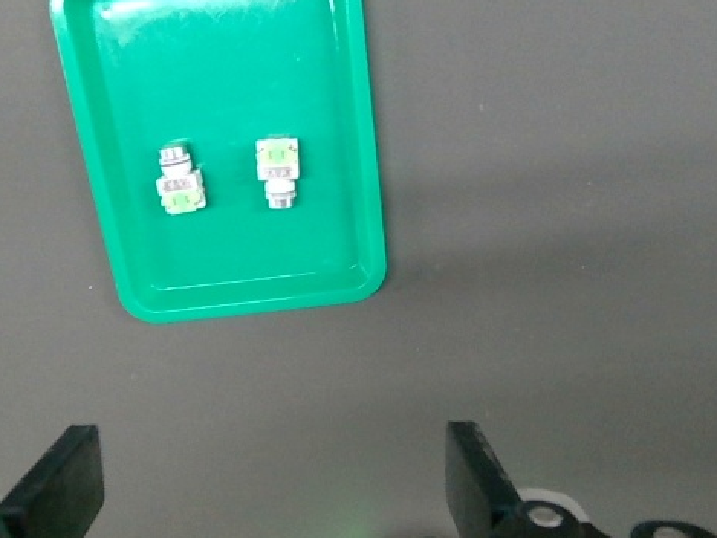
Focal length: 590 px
(1) How far to go forward till I'm level with the green tray located at (219, 48)?
Solution: Moving straight along its axis, the tool tip reaches the level of the green tray located at (219, 48) after 0.390 meters.
(2) how much sideways and how much vertical for the gripper to target the green tray located at (219, 48)
Solution: In the wrist camera view, aligning the jaws with the green tray located at (219, 48) takes a move of 0.076 meters left and 0.201 meters up.
